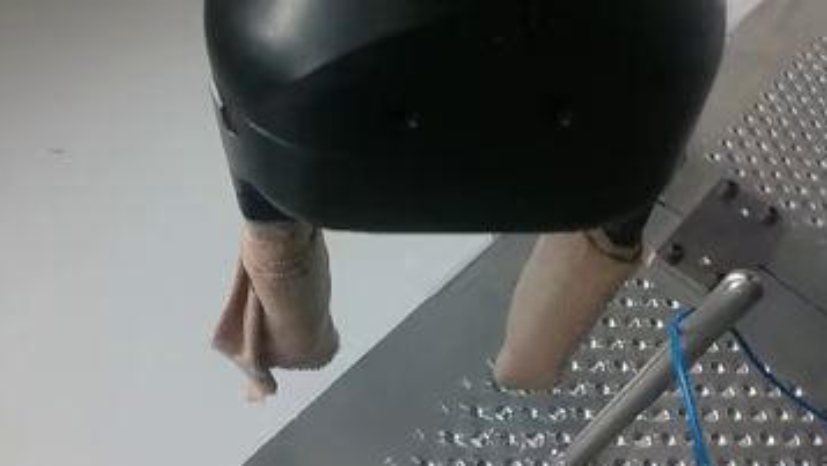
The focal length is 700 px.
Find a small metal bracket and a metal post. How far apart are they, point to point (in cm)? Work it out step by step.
Small metal bracket: at (723, 239), depth ≈ 44.5 cm
Metal post: at (737, 293), depth ≈ 22.0 cm
Offset across the image ≈ 10.9 cm
Depth offset = 44.5 - 22.0 = 22.5 cm
Straight-line distance = sqrt(offset across the image^2 + depth offset^2) = sqrt(10.9^2 + 22.5^2) = 25.0 cm
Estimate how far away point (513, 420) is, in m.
0.357
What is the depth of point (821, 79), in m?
0.569
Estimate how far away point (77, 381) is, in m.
0.336
